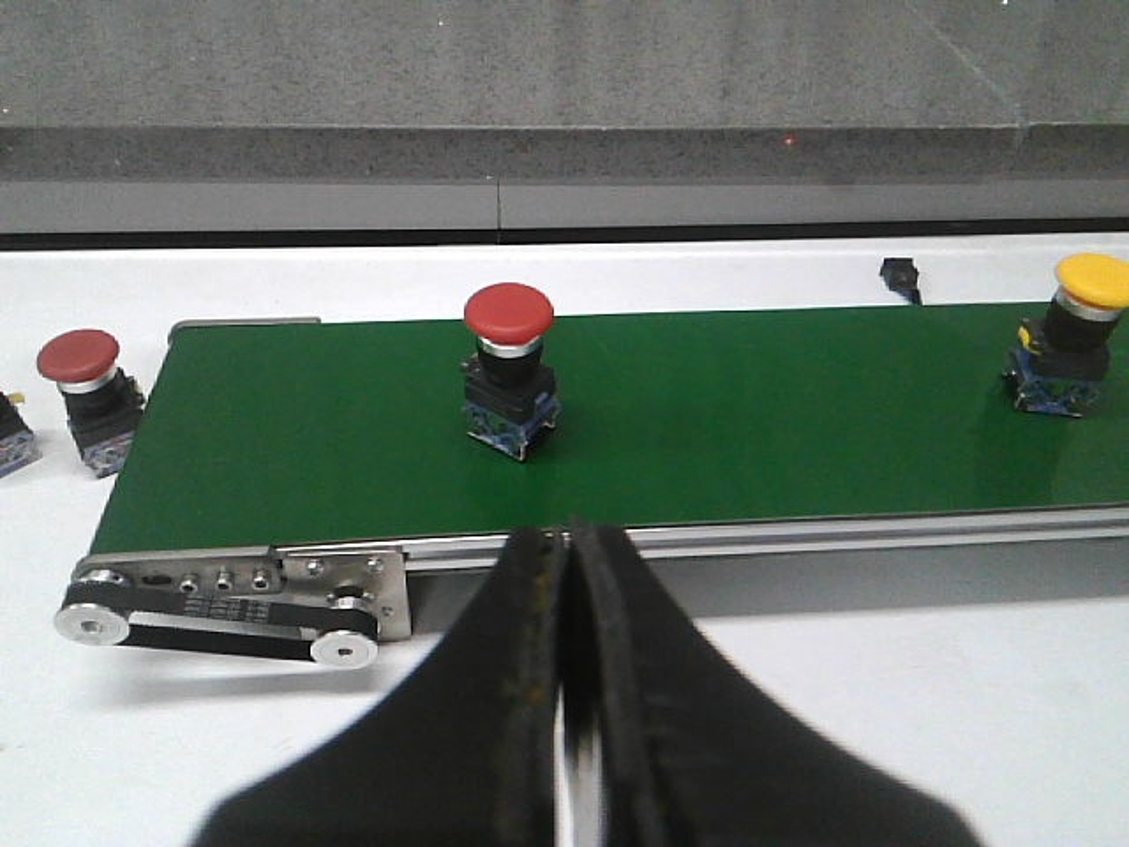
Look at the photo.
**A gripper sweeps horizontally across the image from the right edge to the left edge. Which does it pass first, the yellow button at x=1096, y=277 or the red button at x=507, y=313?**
the yellow button

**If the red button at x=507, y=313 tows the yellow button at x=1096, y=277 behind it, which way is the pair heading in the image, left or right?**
left

